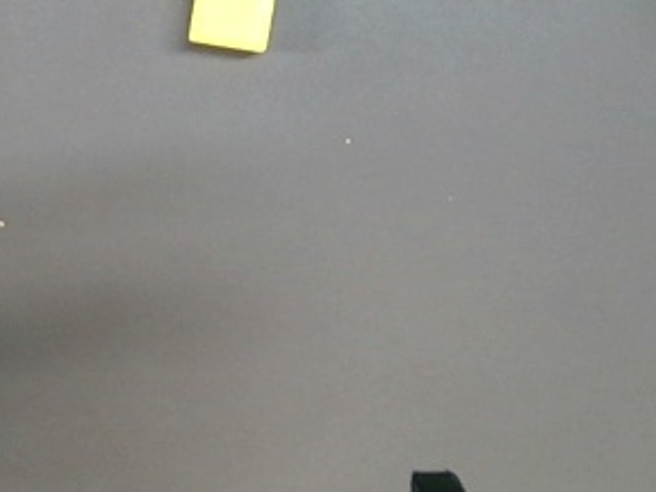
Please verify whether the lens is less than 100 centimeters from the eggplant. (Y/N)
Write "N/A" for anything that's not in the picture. N/A
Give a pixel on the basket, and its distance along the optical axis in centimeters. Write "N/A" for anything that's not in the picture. N/A
distance from camera to the yellow block? Use centimeters. No need to be exact. Write "N/A" for anything that's not in the picture. roughly 53 centimeters
